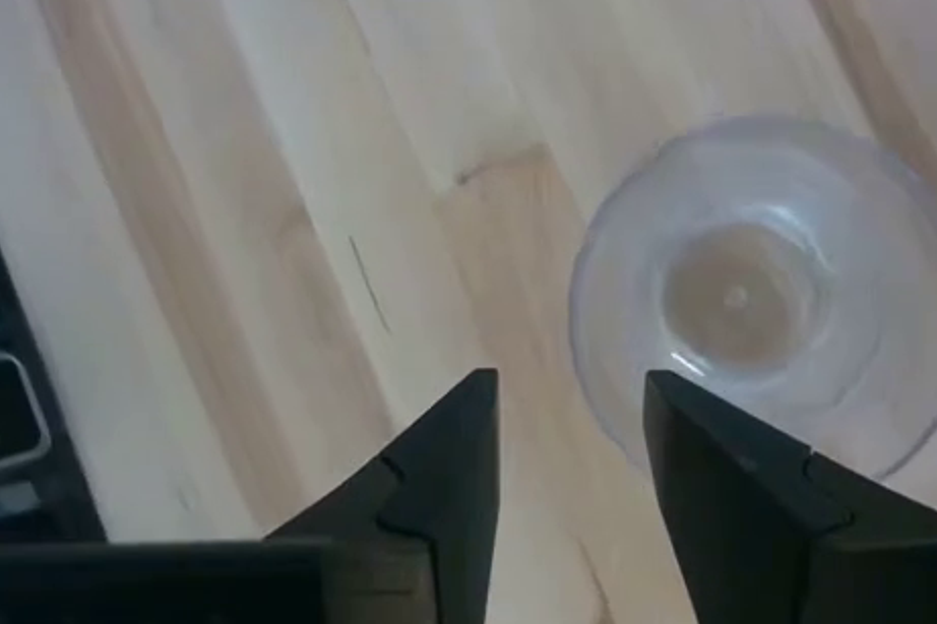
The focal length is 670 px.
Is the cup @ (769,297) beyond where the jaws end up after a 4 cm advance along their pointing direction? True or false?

true

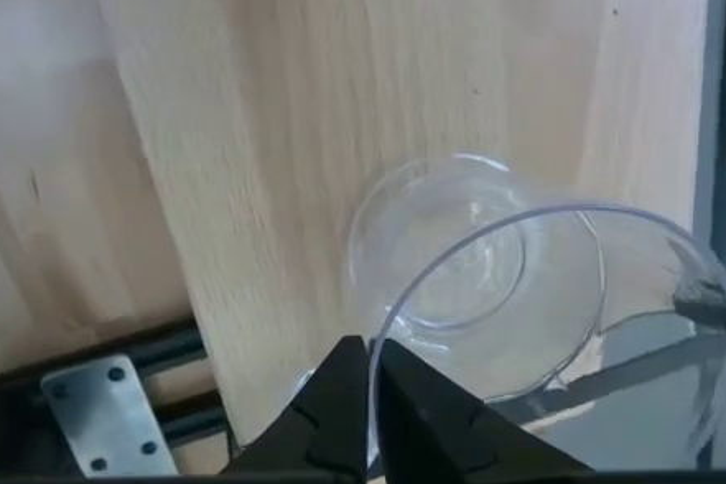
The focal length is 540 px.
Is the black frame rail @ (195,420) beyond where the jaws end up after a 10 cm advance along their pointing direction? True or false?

true

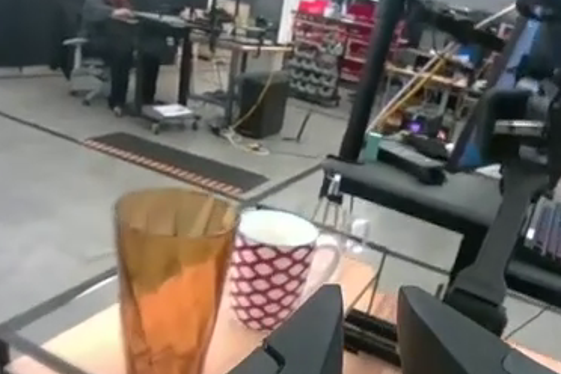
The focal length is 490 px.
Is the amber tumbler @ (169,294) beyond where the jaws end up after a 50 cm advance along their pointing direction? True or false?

false

